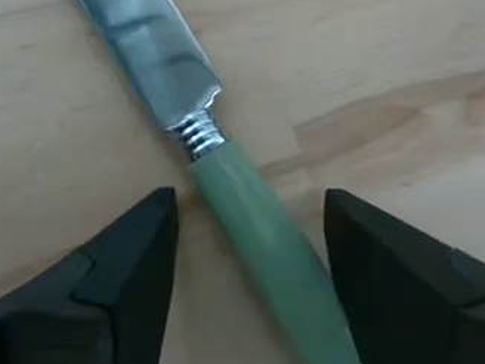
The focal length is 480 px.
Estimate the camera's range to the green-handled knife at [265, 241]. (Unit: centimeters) Roughly 9.9 centimetres.
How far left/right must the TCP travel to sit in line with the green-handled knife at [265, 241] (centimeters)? Right 0.2 centimetres.
